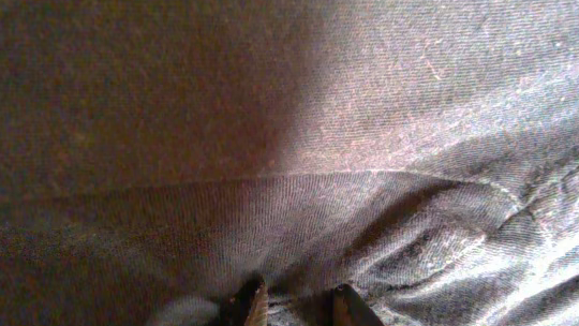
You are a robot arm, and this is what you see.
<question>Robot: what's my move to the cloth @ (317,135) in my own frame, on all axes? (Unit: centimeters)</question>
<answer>0.4 cm right; 4.9 cm up; 0.5 cm back</answer>
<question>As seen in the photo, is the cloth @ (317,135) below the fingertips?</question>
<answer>no</answer>
